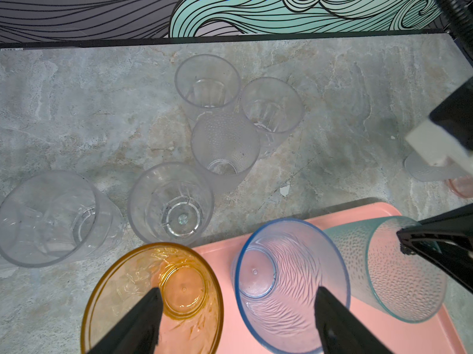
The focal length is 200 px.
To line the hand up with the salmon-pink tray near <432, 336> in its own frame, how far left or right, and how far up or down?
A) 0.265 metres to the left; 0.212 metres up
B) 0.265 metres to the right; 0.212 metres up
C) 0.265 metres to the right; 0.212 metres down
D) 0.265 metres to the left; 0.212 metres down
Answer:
C)
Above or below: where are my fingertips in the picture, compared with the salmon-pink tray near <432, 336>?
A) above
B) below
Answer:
A)
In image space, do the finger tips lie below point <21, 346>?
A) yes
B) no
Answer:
B)
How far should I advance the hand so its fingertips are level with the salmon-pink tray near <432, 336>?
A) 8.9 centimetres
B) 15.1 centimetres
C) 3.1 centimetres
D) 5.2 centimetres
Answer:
A)
